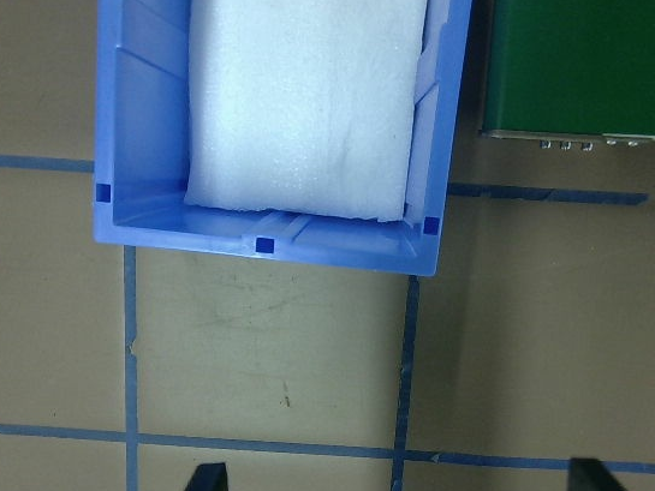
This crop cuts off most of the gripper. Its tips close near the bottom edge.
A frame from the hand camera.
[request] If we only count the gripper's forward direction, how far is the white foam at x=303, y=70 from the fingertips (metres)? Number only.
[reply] 0.264
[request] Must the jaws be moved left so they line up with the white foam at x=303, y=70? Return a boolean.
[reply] True
